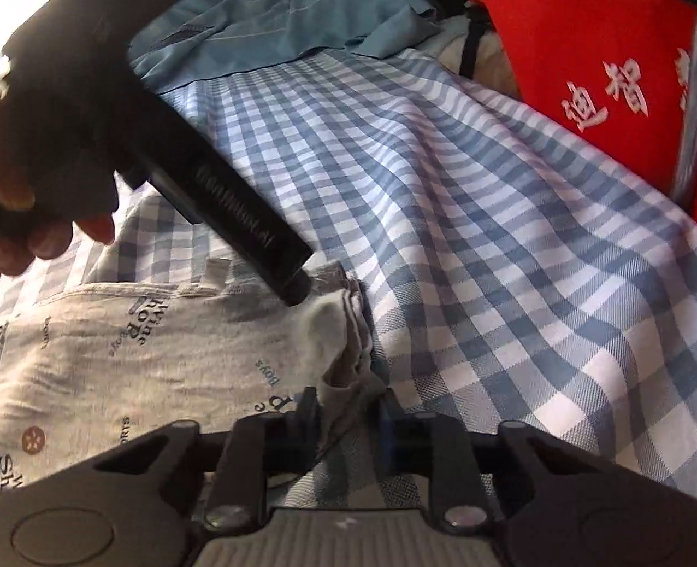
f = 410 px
Find the grey printed pants. Give the pixel, then the depth in cm.
Answer: (86, 358), 20 centimetres
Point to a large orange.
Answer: Not in the image.
Find a teal garment and give the pixel.
Answer: (288, 25)
Find a blue-and-white checked sheet and give the pixel.
Answer: (506, 260)
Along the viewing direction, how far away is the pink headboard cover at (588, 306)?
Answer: Not in frame.
Need depth of the surface at (637, 464) from the camera.
Answer: About 14 centimetres.
What's the camera's distance to the surface at (556, 303)?
Answer: About 22 centimetres.
